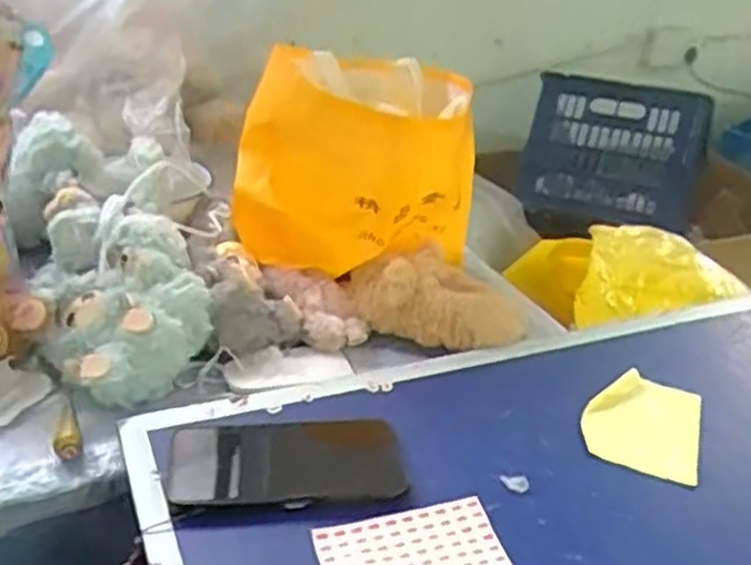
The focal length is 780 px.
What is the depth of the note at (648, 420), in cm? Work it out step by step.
Endpoints: (582, 412), (699, 451)
True size ≈ 10.4 cm
Size in the image = √((699 − 582)² + (451 − 412)²) = 123 px
Depth = focal length × true size / size in the image = 780 × 10.4 / 123 = 66.0 cm
